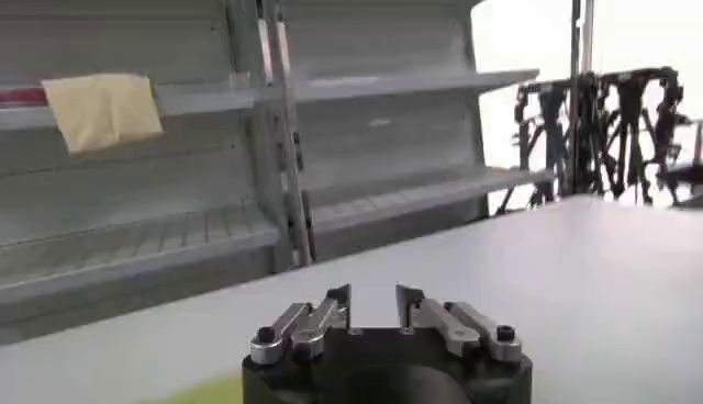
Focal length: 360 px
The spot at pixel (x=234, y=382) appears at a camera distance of 30 cm.
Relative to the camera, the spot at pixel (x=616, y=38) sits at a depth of 216 cm.
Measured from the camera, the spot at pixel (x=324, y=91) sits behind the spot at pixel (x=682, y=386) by 71 cm.
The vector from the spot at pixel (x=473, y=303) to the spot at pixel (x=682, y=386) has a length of 17 cm.
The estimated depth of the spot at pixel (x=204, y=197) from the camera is 125 cm.
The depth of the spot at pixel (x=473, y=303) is 39 cm.
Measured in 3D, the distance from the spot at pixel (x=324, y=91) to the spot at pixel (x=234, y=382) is 80 cm.
